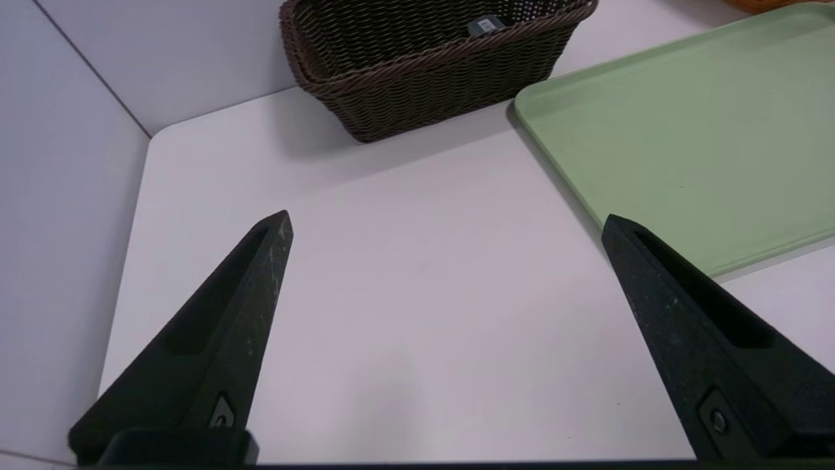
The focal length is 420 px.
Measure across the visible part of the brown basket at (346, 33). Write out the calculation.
Physical size ≈ 26.5 cm
Edges: (292, 71), (550, 71)
Apparent size = 550 − 292 = 258 px
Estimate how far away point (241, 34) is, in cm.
49.5
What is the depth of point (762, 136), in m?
0.376
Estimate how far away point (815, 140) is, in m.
0.363
